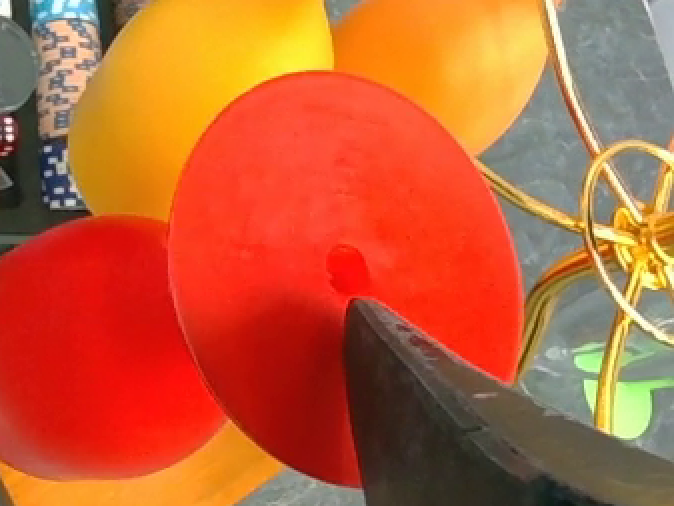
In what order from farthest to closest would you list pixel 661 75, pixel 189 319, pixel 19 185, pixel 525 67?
pixel 661 75
pixel 19 185
pixel 525 67
pixel 189 319

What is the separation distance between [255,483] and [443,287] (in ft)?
1.165

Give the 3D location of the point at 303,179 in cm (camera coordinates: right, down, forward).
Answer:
(-0.7, -1.3, 15.6)

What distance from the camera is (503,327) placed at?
0.170m

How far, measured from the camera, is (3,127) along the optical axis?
0.418m

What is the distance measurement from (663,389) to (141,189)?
1.969 ft

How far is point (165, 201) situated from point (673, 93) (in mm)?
760

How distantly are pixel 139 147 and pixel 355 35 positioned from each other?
106mm

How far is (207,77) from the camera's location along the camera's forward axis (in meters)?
0.254

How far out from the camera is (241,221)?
0.147 m

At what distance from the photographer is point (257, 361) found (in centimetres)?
14.1

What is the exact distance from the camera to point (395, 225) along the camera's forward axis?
0.535 ft

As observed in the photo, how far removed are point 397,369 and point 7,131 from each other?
357 millimetres

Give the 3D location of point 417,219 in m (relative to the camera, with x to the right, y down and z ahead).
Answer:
(0.014, -0.006, 0.166)

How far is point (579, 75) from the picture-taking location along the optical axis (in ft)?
2.745

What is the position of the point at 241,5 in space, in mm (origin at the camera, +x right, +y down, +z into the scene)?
(-28, -72, 248)

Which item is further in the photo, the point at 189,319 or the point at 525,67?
the point at 525,67

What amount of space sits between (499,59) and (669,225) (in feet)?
0.332

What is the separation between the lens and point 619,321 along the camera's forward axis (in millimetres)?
234

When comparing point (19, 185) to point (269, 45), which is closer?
point (269, 45)

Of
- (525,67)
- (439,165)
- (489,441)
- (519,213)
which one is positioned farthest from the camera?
(519,213)

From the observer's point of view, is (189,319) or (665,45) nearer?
(189,319)

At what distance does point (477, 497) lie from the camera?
92mm
